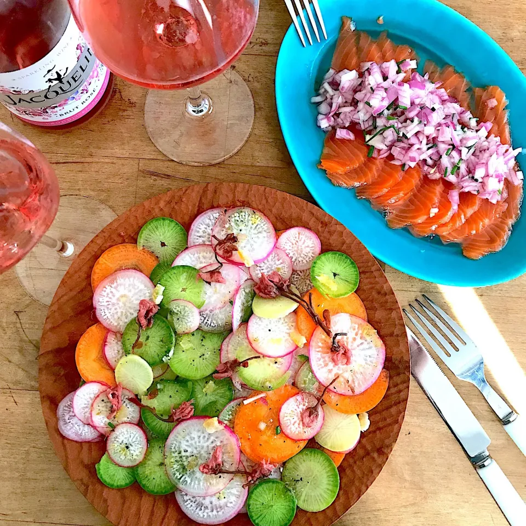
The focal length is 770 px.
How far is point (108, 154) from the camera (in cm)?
59.0
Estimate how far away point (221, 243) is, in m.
0.52
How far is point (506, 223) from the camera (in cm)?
57.3
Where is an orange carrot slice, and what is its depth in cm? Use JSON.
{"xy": [266, 428], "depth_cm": 51.5}
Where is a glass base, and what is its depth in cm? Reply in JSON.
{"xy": [62, 228], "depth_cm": 58.2}
